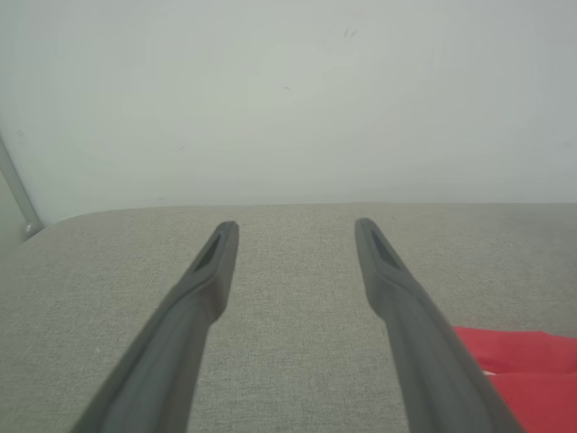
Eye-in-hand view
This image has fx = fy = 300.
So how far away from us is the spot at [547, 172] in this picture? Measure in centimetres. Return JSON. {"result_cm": 64.3}
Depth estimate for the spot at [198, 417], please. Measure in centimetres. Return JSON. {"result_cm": 21.1}
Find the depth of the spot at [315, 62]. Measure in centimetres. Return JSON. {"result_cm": 52.9}
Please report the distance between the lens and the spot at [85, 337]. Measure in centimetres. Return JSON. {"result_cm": 27.1}
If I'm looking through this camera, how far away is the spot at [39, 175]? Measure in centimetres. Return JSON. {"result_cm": 64.4}
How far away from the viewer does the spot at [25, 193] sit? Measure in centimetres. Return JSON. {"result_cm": 66.4}
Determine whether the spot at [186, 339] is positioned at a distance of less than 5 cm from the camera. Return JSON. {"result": false}
